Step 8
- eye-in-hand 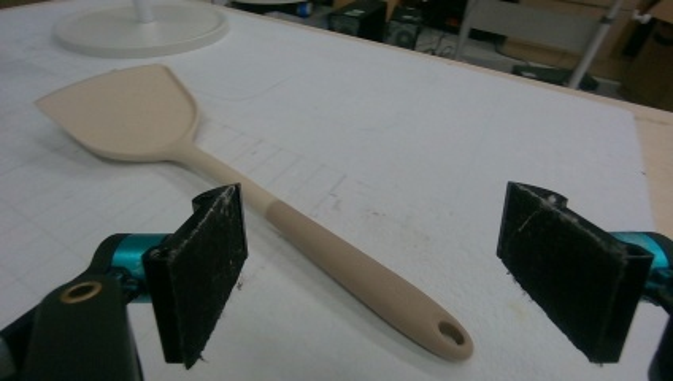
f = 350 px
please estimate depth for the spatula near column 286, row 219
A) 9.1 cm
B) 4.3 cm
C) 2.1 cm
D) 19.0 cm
D
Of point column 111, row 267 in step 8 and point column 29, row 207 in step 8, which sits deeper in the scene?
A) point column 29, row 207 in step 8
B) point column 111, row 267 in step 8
A
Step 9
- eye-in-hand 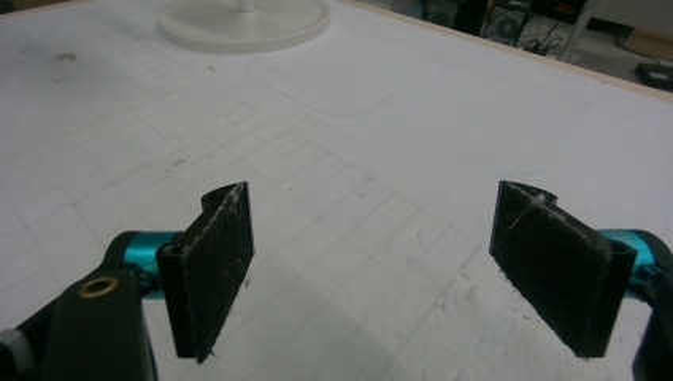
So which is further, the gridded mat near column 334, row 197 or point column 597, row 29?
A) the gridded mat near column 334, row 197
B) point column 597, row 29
B
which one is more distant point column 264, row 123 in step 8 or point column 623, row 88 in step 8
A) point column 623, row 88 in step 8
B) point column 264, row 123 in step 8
A
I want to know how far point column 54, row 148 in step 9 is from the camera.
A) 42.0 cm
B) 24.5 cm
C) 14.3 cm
B
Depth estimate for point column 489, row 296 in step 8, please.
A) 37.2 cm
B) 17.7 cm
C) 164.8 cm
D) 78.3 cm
B
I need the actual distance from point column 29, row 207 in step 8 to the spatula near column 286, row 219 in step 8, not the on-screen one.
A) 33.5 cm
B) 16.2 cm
B
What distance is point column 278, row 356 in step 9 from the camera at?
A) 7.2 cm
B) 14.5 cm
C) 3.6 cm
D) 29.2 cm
B
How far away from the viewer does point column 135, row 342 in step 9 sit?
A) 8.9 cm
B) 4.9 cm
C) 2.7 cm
B
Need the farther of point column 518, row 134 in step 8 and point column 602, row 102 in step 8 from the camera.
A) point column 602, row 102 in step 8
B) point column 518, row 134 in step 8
A
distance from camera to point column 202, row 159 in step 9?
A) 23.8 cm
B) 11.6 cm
A
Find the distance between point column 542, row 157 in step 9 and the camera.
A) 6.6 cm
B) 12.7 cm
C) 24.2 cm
C
